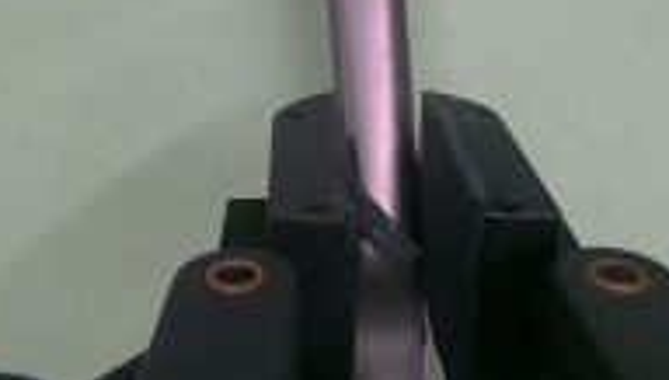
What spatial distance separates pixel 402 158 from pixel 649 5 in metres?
0.079

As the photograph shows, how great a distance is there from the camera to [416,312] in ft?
0.313

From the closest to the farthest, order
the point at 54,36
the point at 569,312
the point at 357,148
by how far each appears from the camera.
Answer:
the point at 569,312 → the point at 357,148 → the point at 54,36

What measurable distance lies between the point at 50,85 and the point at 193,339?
0.240ft

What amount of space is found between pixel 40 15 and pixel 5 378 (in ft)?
0.266

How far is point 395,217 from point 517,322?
0.024 m

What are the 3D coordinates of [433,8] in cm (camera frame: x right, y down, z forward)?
(1.8, -3.4, 14.1)

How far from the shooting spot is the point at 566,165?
0.439ft

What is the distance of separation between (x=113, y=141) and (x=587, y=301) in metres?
0.079

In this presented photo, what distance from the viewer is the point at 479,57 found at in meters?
0.139

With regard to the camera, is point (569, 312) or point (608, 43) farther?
point (608, 43)

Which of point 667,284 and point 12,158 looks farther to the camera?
point 12,158

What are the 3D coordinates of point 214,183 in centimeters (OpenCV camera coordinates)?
(-1.9, -0.1, 12.1)

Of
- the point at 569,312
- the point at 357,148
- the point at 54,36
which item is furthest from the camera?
the point at 54,36

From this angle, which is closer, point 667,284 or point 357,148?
point 667,284

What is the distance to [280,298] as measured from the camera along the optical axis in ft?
0.234

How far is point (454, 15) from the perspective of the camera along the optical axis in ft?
0.464

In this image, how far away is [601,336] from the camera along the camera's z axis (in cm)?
6.7

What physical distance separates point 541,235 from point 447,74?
0.209ft

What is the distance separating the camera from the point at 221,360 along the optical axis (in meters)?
0.063

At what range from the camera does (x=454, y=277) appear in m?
0.086

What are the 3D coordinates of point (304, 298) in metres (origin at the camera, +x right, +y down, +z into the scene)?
(-0.003, 0.011, 0.081)

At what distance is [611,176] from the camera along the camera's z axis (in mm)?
135
